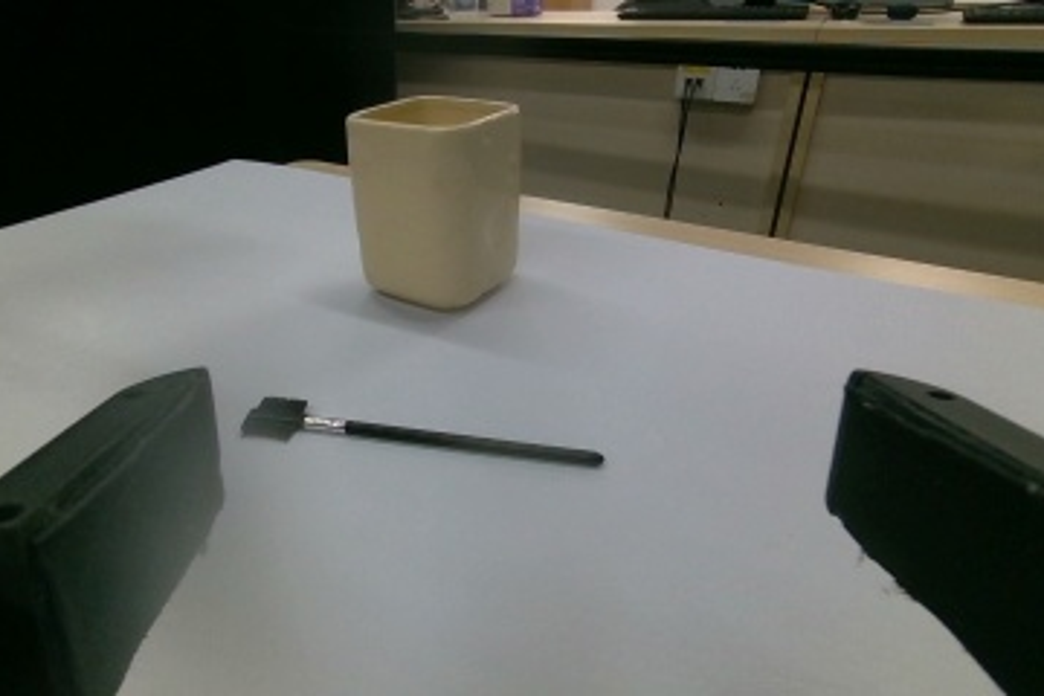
Query: Someone faces the lens and wants the cup at pixel x=433, y=146. Starting from the small black brush at pixel x=276, y=419, which way should they reach, their right or left?
Result: Left
Query: If a tape measure were stretched from the small black brush at pixel x=276, y=419 to the cup at pixel x=433, y=146, which way would it unroll in the image, right or left?
Result: Right
